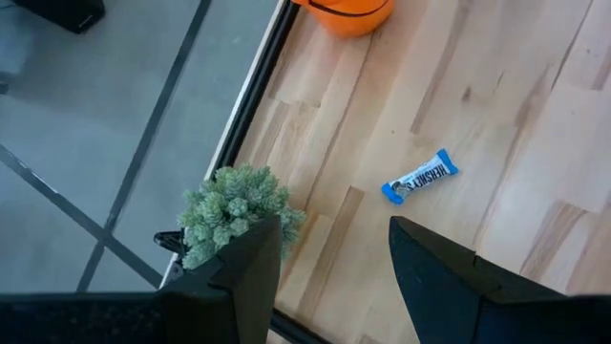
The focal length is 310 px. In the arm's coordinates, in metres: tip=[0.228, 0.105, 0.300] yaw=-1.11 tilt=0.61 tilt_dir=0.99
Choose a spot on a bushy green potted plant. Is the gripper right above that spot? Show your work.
Bushy green potted plant: at (234, 200)
Where the gripper would land: (397, 228)
Gap right in the image ≈ -0.159 m
Gap up in the image ≈ 0.030 m
Image right, in the arm's axes = (cos(yaw), sin(yaw)) = (cos(-1.11), sin(-1.11)) = (0.445, -0.896)
Image up, in the arm's axes = (-sin(yaw), cos(yaw)) = (0.896, 0.445)
Move = gap right × image right + gap up × image up = -0.159 × (0.445, -0.896) + 0.030 × (0.896, 0.445) = (-0.044, 0.156) m
New position = tip + move = (0.228, 0.105) + (-0.044, 0.156) = (0.184, 0.261) m
Length of the move = √((-0.044)² + 0.156²) = 0.162 m
Lined up (within 0.02 m)? 0.162 ≥ 0.02, so no
